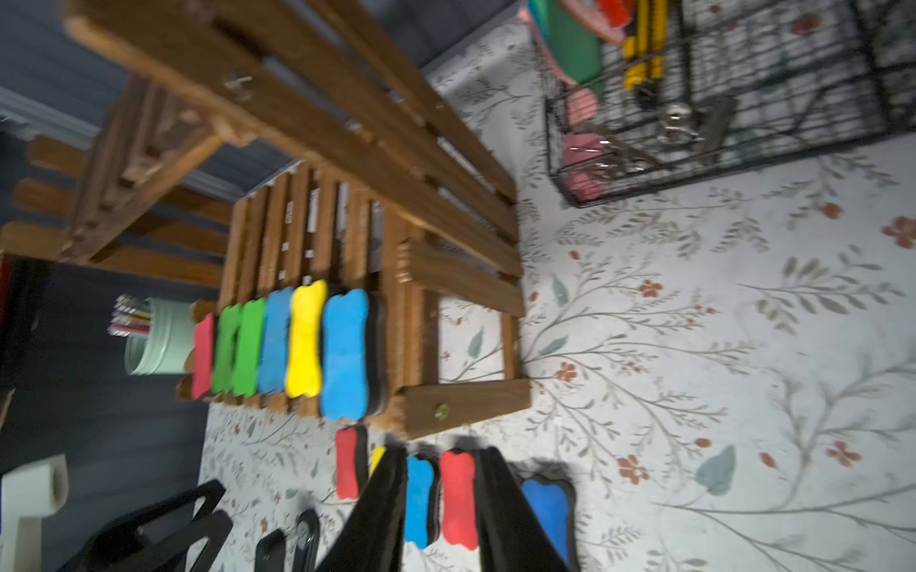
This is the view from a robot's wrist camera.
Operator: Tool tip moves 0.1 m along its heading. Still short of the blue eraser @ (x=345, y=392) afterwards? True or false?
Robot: false
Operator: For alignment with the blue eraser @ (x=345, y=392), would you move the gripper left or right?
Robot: left
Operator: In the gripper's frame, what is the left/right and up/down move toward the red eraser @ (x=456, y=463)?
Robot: right: 0.010 m; down: 0.185 m
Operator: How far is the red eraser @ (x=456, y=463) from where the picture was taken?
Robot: roughly 0.295 m
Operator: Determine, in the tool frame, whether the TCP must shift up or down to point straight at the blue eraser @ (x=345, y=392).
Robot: down
